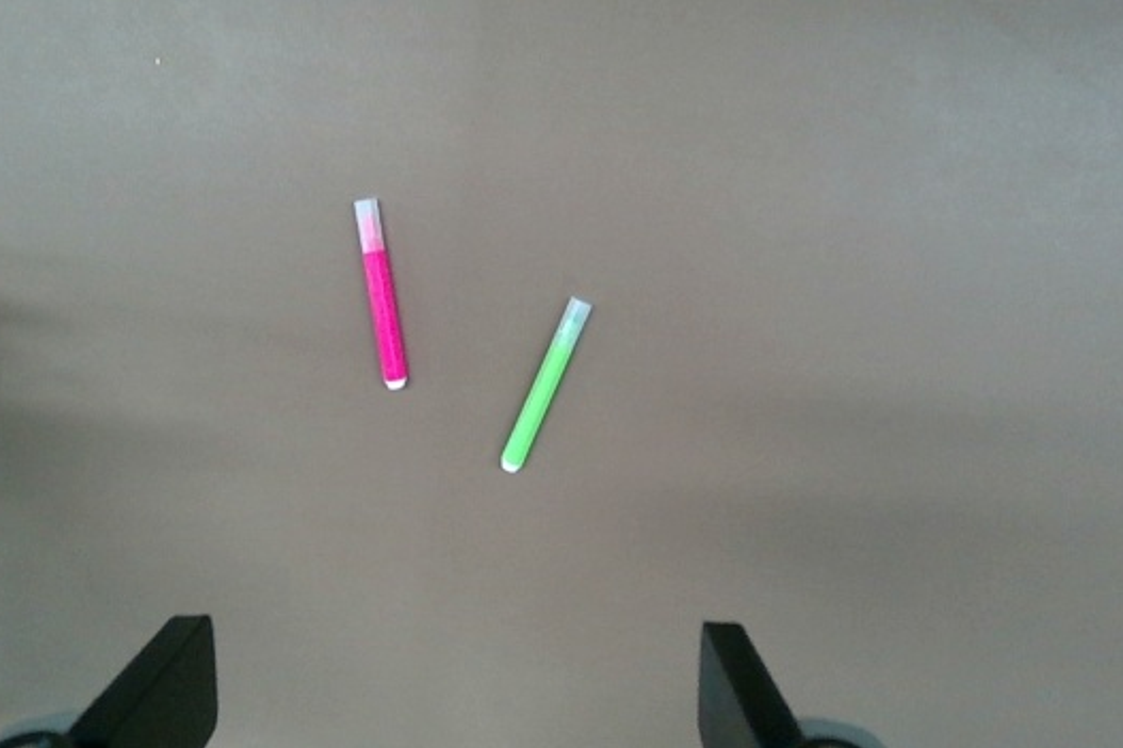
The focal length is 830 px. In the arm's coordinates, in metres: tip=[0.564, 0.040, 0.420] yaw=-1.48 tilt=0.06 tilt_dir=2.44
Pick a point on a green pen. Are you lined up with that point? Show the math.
Green pen: pixel (565, 339)
Spot straight below the gripper: (524, 332)
Offset right in the picture ~ 0.029 m
Offset up in the picture ~ -0.004 m
Picture right, in the arm's axes = (cos(yaw), sin(yaw)) = (cos(-1.48), sin(-1.48)) = (0.091, -0.996)
Picture up, in the arm's axes = (-sin(yaw), cos(yaw)) = (0.996, 0.091)
Move = offset right * picture right + offset up * picture up = 0.029 * (0.091, -0.996) + (-0.004) * (0.996, 0.091) = (-0.001, -0.029) m
Target = tip + move = (0.564, 0.040) + (-0.001, -0.029) = (0.563, 0.011) m
Distance to move = sqrt((-0.001)**2 + (-0.029)**2) = 0.029 m
Lined up (within 0.02 m)? 0.029 >= 0.02, so no
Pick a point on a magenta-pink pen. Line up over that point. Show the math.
Magenta-pink pen: pixel (367, 209)
Spot straight below the gripper: (524, 332)
Offset right in the picture ~ -0.107 m
Offset up in the picture ~ 0.087 m
Picture right, in the arm's axes = (cos(yaw), sin(yaw)) = (cos(-1.48), sin(-1.48)) = (0.091, -0.996)
Picture up, in the arm's axes = (-sin(yaw), cos(yaw)) = (0.996, 0.091)
Move = offset right * picture right + offset up * picture up = -0.107 * (0.091, -0.996) + 0.087 * (0.996, 0.091) = (0.077, 0.114) m
Target = tip + move = (0.564, 0.040) + (0.077, 0.114) = (0.641, 0.154) m
Distance to move = sqrt(0.077**2 + 0.114**2) = 0.138 m
Lined up to begin with (within 0.02 m)? 0.138 >= 0.02, so no
